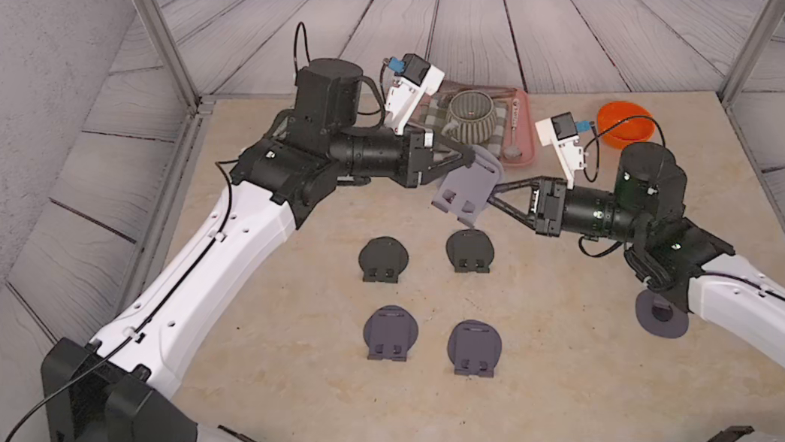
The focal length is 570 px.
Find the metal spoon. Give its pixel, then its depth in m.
(511, 153), 1.109 m
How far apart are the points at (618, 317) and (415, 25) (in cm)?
65.3
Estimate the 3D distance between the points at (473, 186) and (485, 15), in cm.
52.1
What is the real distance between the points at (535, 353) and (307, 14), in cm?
74.3
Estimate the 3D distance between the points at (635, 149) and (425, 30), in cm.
61.8
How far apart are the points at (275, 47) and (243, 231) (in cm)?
74.8
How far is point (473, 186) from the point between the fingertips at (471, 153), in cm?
4.2
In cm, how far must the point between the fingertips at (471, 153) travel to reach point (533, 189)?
8.6
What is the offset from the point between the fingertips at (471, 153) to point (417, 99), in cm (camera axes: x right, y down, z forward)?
-6.5, -6.2, -5.3
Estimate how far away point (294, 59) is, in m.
0.56
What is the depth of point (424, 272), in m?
0.97
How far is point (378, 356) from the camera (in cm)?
85.6
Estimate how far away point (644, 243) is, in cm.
61.5
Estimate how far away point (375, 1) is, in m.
1.10
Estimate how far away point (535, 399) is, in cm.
83.9
